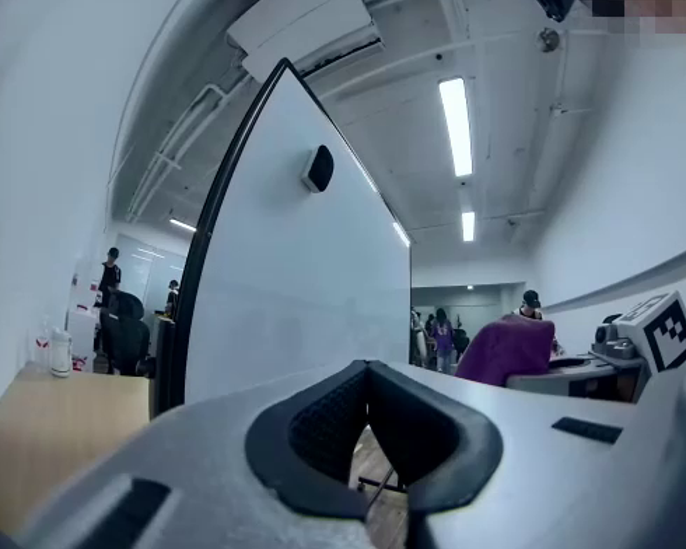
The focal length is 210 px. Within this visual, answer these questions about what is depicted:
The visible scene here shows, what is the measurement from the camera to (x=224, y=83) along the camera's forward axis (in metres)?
1.368

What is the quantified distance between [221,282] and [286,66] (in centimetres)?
49.6

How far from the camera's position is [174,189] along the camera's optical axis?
13.135ft

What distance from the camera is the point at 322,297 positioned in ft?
1.606

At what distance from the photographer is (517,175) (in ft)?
7.863

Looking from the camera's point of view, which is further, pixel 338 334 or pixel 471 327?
pixel 471 327

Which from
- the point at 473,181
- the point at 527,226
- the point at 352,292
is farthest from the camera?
the point at 527,226

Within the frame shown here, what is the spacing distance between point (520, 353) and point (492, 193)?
392.1 centimetres

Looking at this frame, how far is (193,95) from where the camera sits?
5.839 feet

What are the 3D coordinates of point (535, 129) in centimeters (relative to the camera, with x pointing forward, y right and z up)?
(158.2, 226.2, 170.6)

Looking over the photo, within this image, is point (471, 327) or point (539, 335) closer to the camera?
point (539, 335)

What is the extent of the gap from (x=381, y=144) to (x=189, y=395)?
3.067 metres

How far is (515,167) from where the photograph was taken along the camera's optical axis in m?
2.256

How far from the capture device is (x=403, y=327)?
110.7 centimetres

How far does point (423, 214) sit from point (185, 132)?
4.127 metres

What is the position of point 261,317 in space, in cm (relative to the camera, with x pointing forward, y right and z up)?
(33.5, -13.3, -7.0)

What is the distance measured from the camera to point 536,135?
1645mm

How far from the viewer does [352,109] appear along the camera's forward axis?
2.047 meters

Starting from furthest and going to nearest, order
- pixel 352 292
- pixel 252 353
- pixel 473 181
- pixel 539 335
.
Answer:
pixel 473 181
pixel 352 292
pixel 252 353
pixel 539 335

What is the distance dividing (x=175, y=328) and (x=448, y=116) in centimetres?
211.6

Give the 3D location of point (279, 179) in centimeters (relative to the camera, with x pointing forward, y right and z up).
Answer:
(36.9, -12.2, 17.5)

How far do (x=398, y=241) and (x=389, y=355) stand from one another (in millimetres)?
578

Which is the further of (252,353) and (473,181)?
(473,181)
